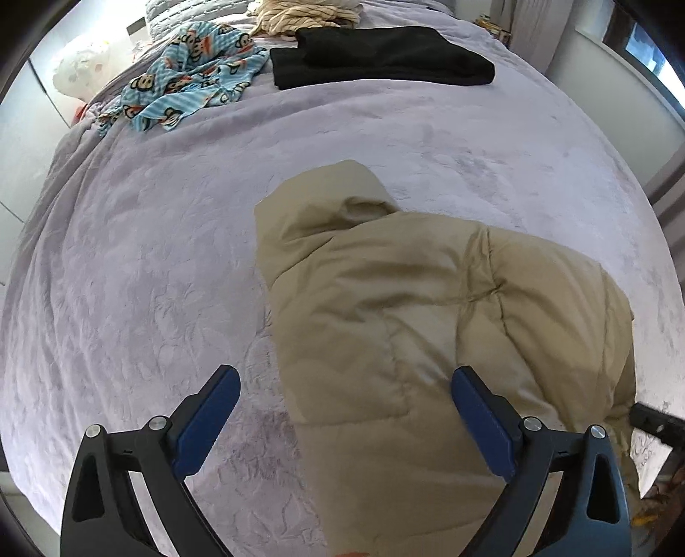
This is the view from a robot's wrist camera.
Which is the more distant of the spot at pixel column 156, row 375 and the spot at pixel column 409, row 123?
spot at pixel column 409, row 123

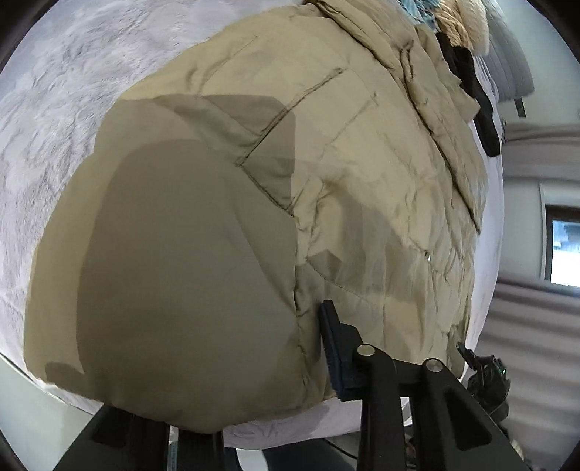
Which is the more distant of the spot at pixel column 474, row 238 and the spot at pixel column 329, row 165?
spot at pixel column 474, row 238

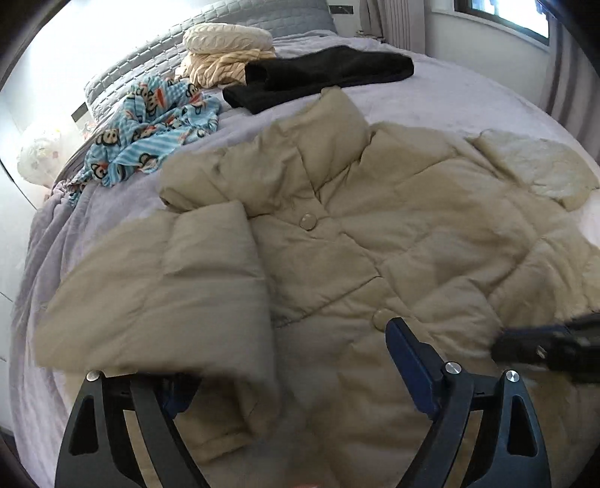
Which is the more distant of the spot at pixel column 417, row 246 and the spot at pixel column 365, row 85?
spot at pixel column 365, row 85

